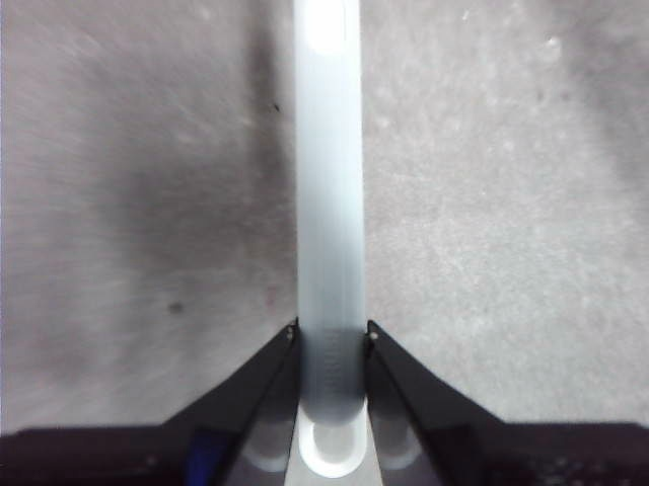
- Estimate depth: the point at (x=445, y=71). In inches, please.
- Somewhere near 11.9 inches.
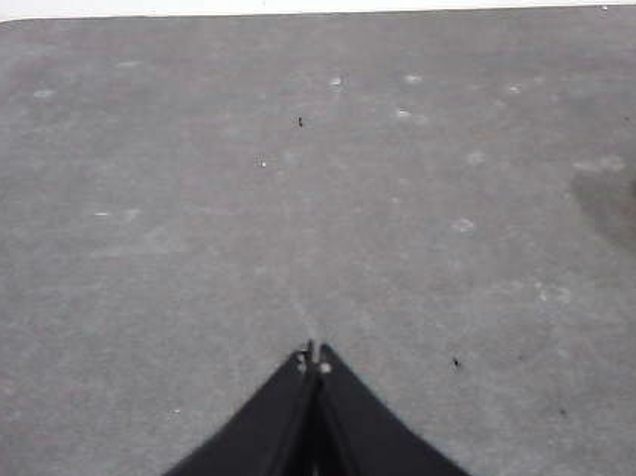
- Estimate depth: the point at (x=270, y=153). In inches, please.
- Somewhere near 18.1 inches.
